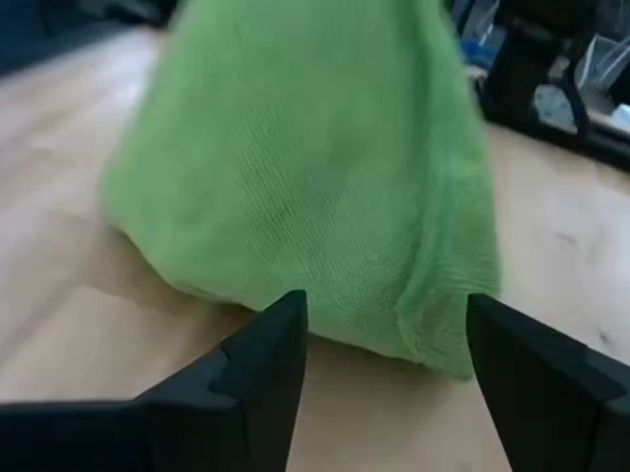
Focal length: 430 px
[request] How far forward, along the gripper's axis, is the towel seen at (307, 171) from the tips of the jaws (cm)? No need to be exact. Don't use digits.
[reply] five centimetres
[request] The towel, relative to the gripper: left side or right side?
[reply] left
